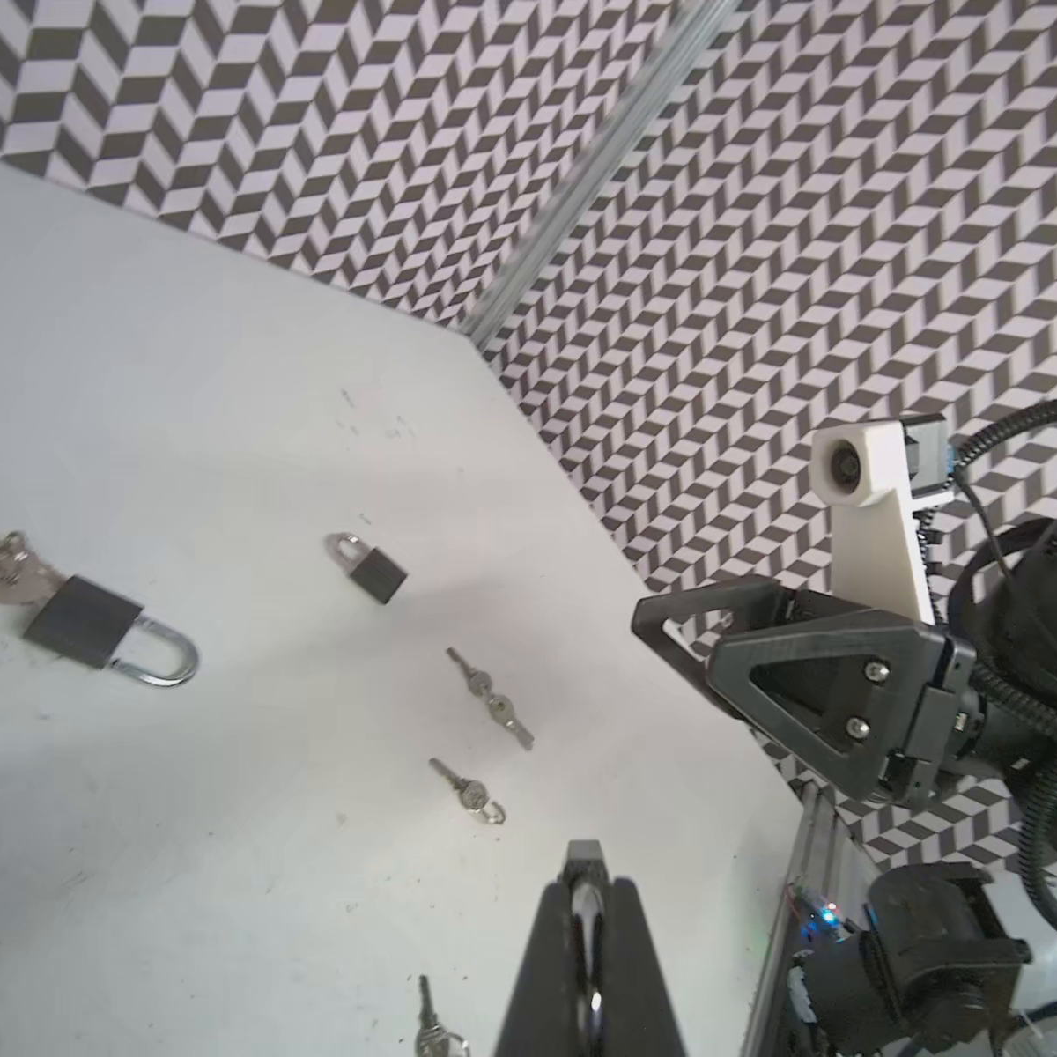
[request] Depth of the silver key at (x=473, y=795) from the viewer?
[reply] The distance from the camera to the silver key at (x=473, y=795) is 34cm.
